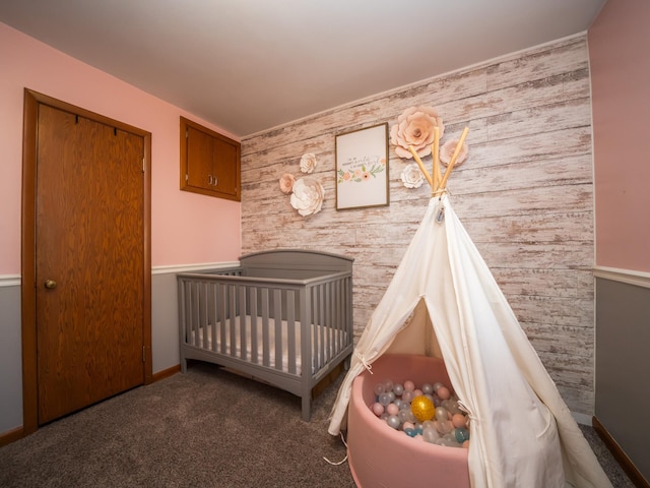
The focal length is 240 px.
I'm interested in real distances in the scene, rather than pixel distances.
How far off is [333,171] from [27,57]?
7.09 ft

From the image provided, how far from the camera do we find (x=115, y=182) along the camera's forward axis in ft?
6.19

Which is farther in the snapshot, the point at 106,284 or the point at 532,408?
the point at 106,284

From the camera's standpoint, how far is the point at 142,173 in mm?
2057

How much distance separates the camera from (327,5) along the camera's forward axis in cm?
134

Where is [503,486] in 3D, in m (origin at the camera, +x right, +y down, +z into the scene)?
(0.61, 0.83, 0.84)

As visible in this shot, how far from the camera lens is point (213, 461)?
1.29m

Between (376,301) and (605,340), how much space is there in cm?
138

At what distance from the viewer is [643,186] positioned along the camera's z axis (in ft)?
3.70

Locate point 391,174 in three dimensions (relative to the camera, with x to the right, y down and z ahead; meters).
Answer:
(0.57, -0.60, 2.10)

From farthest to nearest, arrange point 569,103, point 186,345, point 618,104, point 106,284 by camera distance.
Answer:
point 186,345
point 106,284
point 569,103
point 618,104

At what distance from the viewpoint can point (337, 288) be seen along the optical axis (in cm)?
205

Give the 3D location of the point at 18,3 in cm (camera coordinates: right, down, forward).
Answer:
(-165, -129, 132)

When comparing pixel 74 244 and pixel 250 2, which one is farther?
pixel 74 244

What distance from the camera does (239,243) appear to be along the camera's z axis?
2961mm

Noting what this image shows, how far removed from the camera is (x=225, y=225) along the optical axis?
2805 mm

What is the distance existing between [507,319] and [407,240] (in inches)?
38.3

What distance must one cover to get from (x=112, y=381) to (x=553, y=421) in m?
2.72

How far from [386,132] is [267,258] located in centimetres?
172

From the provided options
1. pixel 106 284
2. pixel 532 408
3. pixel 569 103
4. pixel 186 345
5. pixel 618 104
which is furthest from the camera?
pixel 186 345

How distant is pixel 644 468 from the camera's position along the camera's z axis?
3.66 ft

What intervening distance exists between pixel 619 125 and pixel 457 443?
5.94 ft
